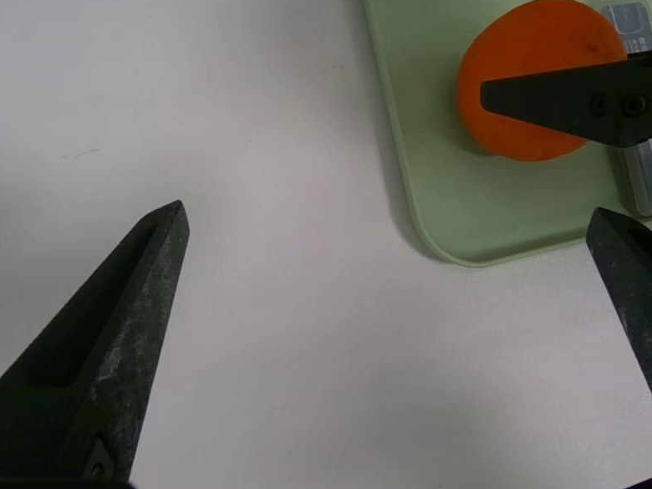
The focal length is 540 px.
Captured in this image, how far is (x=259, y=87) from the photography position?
0.271 metres

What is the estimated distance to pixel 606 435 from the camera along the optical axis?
297mm

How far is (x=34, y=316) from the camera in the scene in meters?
0.244

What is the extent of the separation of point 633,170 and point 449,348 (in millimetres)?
147

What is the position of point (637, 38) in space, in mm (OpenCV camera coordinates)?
(179, -118, 300)

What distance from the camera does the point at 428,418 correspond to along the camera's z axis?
0.277 meters

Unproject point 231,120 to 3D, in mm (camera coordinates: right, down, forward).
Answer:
(-46, -61, 267)

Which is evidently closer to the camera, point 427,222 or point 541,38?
point 541,38

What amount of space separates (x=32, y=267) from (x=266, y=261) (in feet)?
0.343

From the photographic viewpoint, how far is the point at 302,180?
0.894 ft

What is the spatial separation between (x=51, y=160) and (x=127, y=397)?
0.655ft

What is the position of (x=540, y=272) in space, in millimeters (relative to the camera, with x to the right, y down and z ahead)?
(119, 16, 295)

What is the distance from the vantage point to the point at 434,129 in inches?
11.26

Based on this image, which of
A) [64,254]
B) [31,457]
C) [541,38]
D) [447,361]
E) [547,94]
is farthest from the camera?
[447,361]

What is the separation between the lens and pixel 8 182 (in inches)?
9.65

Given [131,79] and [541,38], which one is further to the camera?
[131,79]

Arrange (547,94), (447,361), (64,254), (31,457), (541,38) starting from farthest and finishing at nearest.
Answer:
(447,361) > (64,254) > (541,38) > (547,94) > (31,457)

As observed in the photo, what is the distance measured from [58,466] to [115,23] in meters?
0.247

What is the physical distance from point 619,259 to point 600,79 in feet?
0.306

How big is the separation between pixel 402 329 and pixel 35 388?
221 mm

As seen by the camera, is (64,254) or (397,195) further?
(397,195)

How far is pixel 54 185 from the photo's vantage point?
249 mm

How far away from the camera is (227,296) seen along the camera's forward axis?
26.1 centimetres
